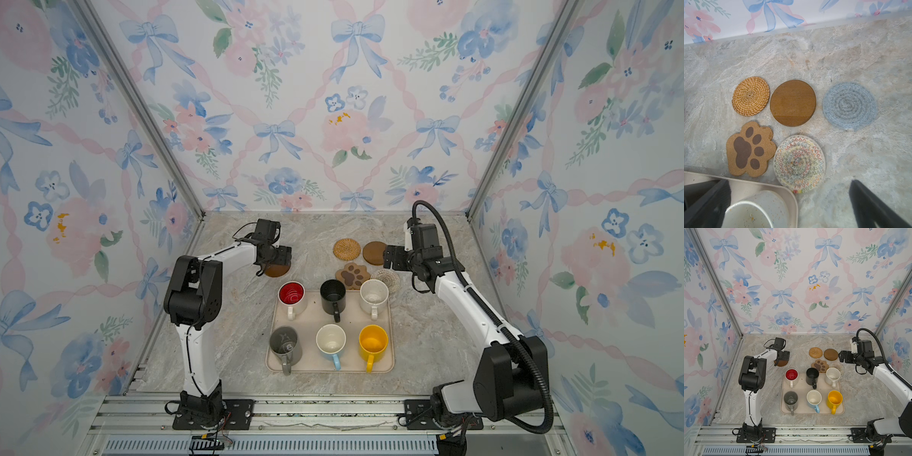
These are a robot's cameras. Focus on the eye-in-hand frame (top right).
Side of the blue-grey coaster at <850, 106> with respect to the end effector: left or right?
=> right
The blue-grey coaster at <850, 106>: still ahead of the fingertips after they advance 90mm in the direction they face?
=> yes
